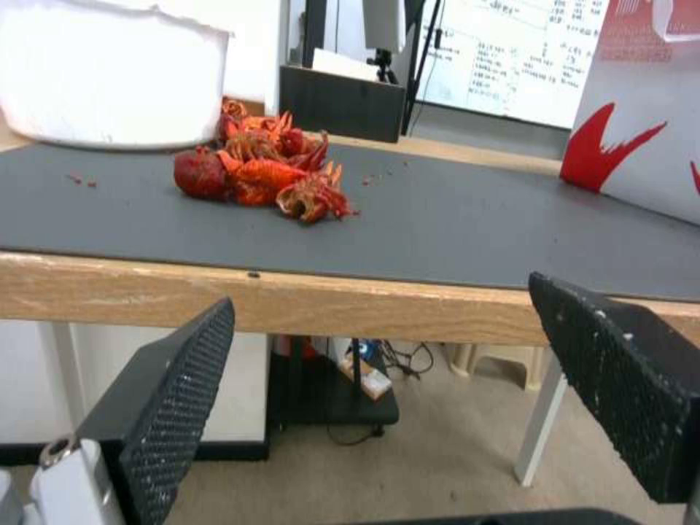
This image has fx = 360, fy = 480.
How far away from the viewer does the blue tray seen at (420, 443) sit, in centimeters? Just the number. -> No blue tray in view.
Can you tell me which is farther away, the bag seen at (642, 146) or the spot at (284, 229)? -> bag seen at (642, 146)
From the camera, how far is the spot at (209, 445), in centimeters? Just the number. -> 101.3
